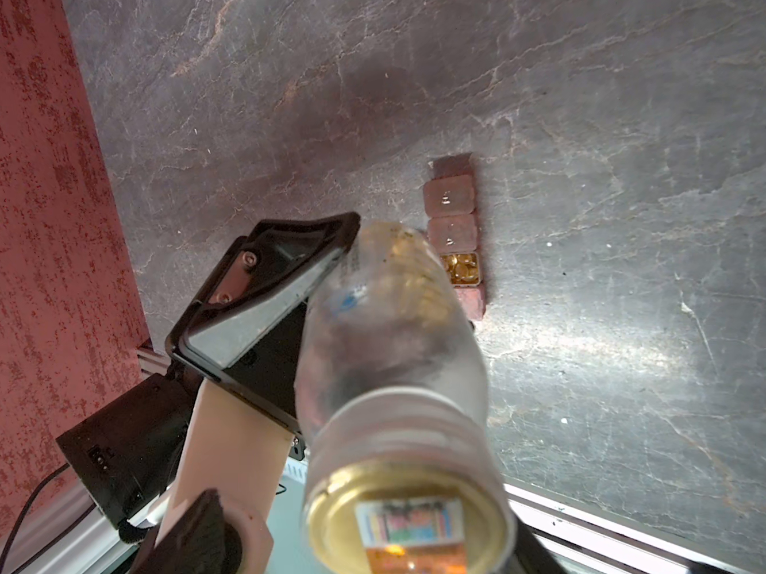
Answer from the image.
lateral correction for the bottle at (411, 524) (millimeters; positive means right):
13
